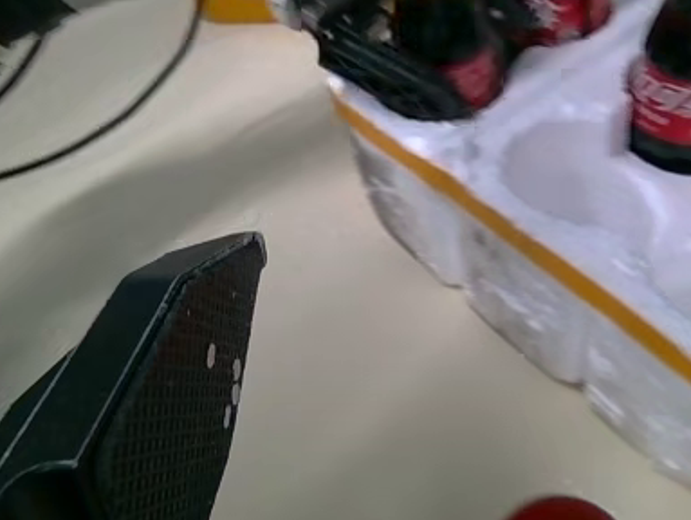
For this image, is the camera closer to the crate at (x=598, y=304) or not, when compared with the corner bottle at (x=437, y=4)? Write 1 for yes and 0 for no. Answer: 1
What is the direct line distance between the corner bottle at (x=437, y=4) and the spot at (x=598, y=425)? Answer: 19.8 cm
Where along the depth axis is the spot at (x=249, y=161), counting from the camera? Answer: Roughly 47.0 cm.
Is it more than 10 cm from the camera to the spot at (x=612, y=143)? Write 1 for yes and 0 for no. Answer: 1
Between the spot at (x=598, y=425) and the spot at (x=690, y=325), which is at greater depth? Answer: The more distant is the spot at (x=598, y=425).
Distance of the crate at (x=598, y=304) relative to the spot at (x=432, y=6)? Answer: About 14.2 cm, straight-line.
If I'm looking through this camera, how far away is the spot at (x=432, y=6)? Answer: I'd say 29.5 cm.
